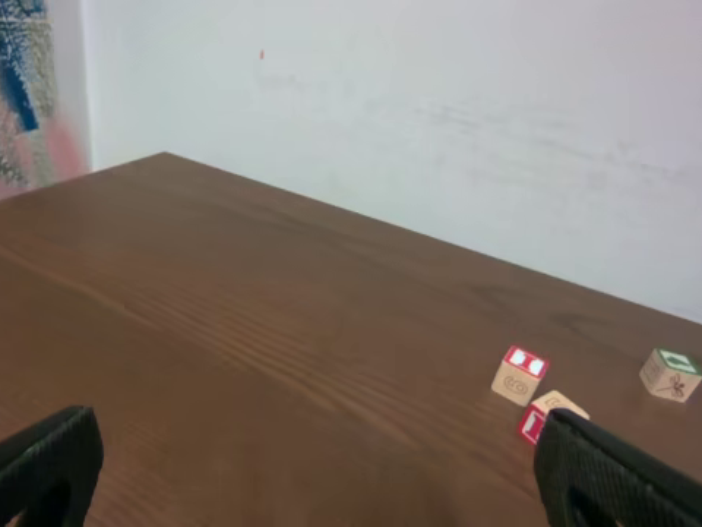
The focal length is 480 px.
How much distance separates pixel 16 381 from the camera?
301mm

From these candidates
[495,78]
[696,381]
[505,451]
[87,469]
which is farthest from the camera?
[495,78]

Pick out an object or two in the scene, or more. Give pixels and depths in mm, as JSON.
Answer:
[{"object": "white wall", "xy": [458, 117], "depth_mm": 604}]

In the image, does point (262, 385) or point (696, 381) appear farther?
point (696, 381)

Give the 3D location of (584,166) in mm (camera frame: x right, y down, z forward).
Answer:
(271, -114, 574)

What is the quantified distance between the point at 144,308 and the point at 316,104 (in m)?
0.397

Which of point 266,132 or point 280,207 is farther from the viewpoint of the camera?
point 266,132

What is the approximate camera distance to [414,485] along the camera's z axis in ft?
0.975

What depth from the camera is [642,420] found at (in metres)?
0.395

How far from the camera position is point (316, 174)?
702 mm

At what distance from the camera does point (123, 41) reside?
0.740 meters

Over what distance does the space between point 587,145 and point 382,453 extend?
439 mm

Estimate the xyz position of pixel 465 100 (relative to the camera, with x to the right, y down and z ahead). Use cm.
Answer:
(13.9, -20.0, 59.3)

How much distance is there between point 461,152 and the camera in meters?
0.617

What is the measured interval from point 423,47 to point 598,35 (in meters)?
0.189

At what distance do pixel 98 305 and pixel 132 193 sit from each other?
0.247m

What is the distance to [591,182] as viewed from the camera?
0.577 meters

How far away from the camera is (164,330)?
1.229 feet
